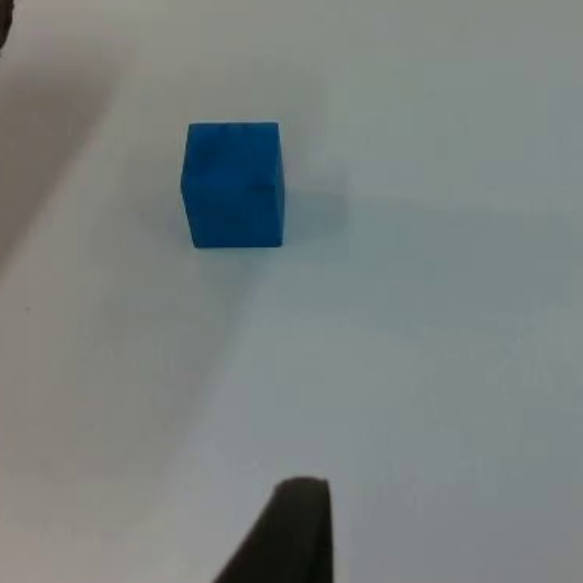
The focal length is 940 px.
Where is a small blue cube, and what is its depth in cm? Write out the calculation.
Position in the image: (231, 170)
Edge pixels: (231, 125), (234, 247)
Apparent size = √((234 − 231)² + (247 − 125)²) = 122 px
True size ≈ 6.5 cm
Depth = focal length × true size ÷ apparent size = 940 × 6.5 ÷ 122 = 50.1 cm
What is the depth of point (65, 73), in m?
0.589
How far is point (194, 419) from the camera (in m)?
0.433
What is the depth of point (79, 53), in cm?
60.2
